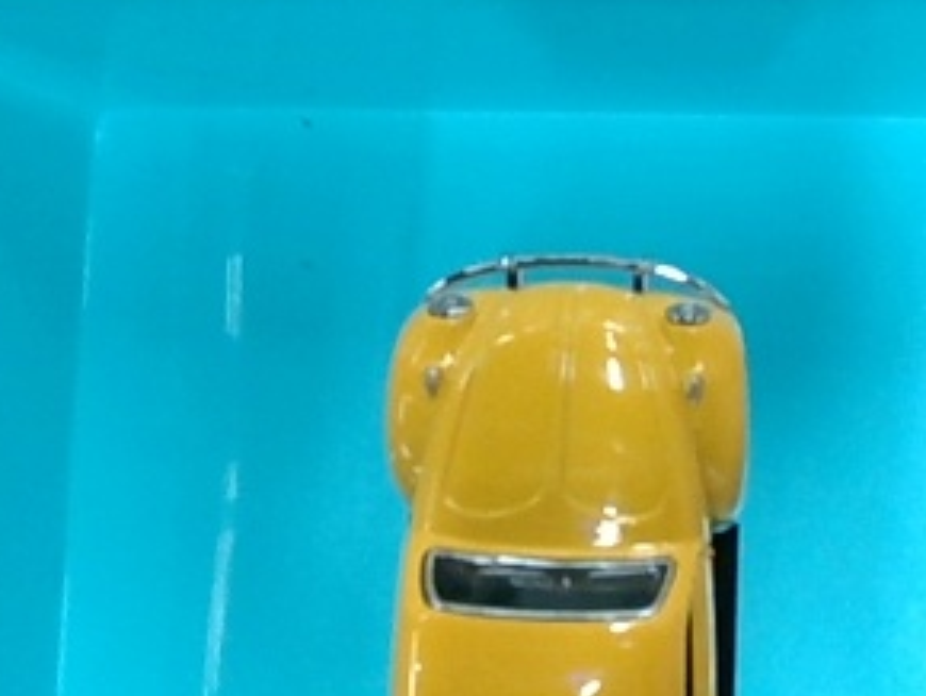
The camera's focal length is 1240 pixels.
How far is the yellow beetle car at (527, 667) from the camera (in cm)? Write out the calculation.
True span: about 4.1 cm
Edges: (394, 666), (716, 670)
Span in the image = sqrt((716 - 394)^2 + (670 - 666)^2) = 322 px
Distance = focal length * true span / span in the image = 1240 * 4.1 / 322 = 15.8 cm
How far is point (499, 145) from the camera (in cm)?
33.0
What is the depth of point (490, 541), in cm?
15.0
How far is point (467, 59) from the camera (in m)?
0.28
